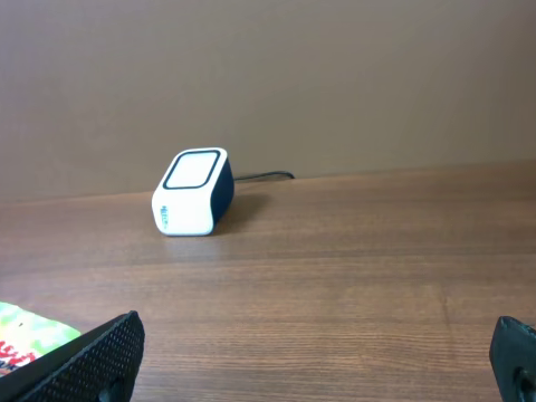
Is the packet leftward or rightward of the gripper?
Left
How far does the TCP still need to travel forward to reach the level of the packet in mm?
173 mm
